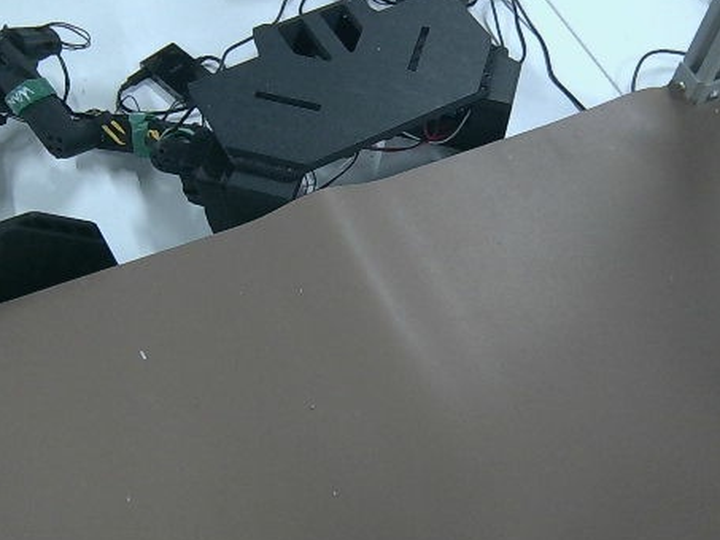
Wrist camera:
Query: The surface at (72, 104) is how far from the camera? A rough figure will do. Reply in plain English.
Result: About 77 centimeters from the camera.
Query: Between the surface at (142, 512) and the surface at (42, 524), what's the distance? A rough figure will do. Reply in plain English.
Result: Approximately 6 centimeters.
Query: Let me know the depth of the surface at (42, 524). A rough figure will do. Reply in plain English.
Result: The depth is 44 centimeters.
